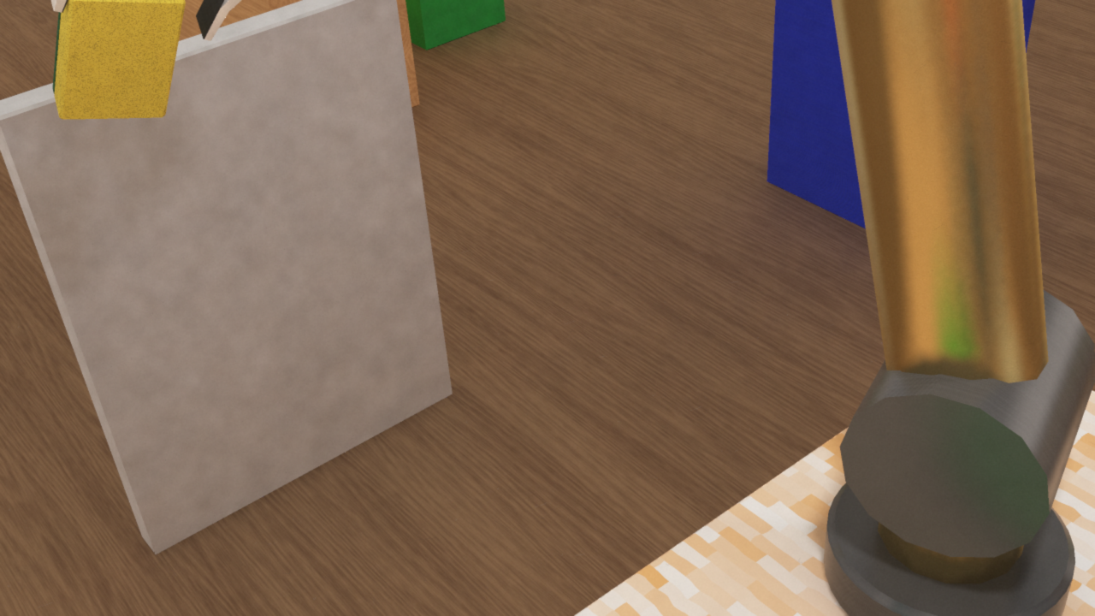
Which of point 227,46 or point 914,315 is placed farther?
point 227,46

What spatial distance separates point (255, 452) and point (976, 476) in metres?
1.58

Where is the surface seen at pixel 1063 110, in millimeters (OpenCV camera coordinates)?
(1242, -474, 2961)

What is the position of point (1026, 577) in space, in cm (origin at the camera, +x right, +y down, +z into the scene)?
(25.1, 14.2, 64.6)

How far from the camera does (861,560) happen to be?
0.66 metres

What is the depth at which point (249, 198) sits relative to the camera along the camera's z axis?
70.28 inches

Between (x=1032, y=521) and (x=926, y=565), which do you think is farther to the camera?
(x=926, y=565)

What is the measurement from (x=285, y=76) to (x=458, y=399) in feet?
2.39

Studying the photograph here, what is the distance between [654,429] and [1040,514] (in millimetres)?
1565

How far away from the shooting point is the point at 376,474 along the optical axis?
208.4cm

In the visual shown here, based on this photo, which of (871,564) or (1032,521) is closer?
(1032,521)

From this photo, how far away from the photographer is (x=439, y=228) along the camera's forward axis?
270.8 centimetres

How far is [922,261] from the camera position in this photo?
0.55m

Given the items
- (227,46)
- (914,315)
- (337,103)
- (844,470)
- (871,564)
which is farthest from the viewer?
(337,103)

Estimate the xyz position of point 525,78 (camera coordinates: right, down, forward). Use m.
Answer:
(-0.058, -0.615, 3.297)

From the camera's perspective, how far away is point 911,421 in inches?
22.79

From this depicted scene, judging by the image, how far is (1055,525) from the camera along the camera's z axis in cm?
67.4

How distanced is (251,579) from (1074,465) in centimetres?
143.0

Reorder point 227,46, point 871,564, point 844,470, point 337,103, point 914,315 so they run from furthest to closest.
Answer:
point 337,103 > point 227,46 > point 871,564 > point 844,470 > point 914,315

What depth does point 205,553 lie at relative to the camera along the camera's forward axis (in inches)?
77.17

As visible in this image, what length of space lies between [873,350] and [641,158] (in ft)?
2.81

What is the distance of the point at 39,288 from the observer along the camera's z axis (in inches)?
102.97

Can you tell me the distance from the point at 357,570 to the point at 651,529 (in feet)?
1.52
